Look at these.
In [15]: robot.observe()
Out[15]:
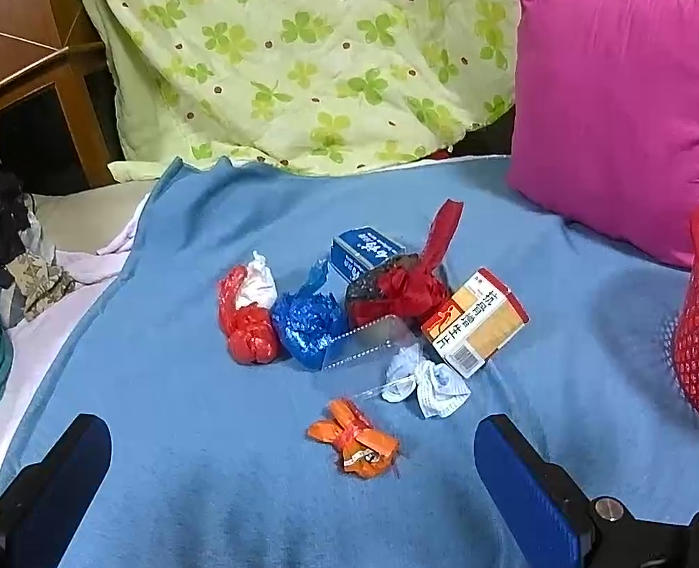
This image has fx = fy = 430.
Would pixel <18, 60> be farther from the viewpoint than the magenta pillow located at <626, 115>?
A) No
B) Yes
B
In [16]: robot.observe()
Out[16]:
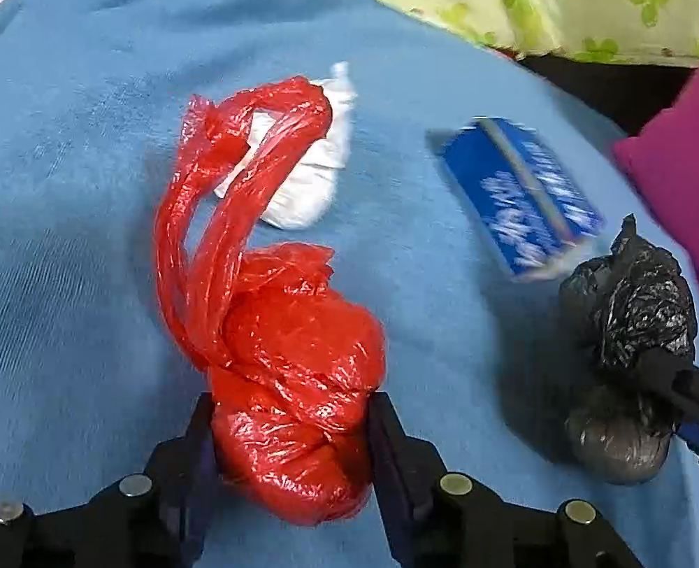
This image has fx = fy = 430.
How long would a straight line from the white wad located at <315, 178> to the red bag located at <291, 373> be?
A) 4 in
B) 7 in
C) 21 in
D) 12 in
A
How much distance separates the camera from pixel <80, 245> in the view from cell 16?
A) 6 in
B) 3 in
A
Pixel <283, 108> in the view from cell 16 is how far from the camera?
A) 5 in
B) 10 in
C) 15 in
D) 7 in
A
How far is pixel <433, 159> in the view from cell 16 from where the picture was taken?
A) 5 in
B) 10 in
B
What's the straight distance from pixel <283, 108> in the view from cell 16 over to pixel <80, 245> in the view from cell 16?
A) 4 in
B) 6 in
A
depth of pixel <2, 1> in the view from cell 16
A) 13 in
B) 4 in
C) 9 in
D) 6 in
C
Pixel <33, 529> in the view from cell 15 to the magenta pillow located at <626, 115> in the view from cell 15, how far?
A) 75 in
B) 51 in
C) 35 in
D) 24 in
D
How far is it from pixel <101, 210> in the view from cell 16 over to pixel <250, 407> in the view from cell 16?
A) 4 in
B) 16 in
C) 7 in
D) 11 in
A
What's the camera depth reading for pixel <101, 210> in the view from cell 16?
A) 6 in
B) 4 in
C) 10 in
A
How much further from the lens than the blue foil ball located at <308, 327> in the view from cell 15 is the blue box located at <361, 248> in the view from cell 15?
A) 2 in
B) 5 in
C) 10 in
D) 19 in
B
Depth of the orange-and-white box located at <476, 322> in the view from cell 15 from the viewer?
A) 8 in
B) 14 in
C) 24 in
B
